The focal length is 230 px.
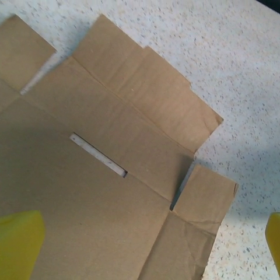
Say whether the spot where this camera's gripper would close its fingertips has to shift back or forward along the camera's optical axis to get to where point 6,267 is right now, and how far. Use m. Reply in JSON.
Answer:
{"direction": "back", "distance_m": 0.018}

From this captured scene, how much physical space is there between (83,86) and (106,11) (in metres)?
0.110

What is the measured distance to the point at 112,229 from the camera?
7.22 inches

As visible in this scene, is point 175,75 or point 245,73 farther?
point 245,73

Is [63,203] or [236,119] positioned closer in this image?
[63,203]

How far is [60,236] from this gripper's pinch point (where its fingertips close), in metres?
0.104

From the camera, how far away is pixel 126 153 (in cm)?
21.1

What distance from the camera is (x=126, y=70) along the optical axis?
21.9 cm

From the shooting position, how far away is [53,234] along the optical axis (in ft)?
0.545

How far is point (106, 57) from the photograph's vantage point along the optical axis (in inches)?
8.49

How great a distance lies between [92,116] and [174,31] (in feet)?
0.585

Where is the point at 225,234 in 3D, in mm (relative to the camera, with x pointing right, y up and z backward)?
(87, -96, -225)

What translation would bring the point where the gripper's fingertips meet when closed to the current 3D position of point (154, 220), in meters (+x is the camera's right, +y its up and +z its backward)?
(0.007, -0.037, -0.107)

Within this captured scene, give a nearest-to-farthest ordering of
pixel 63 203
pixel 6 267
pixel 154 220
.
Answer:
1. pixel 6 267
2. pixel 63 203
3. pixel 154 220

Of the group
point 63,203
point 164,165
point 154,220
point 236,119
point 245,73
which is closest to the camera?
point 63,203

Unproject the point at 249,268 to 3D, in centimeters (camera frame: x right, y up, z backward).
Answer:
(11.1, -13.0, -22.3)

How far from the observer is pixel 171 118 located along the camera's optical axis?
22.7 centimetres

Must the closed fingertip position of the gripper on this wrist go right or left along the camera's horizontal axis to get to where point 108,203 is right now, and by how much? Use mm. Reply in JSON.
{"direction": "left", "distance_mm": 32}

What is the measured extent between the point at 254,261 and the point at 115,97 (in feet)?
0.722

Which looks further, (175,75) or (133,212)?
(175,75)

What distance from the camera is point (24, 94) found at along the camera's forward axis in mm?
193

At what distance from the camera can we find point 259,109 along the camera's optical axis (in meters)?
0.321

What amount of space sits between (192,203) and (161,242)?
4.4 cm

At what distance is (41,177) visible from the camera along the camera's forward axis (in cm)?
17.6

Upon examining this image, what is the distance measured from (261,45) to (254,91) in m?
0.117

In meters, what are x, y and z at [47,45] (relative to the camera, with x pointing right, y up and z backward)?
(-0.081, 0.083, -0.201)

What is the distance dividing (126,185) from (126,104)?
80 mm
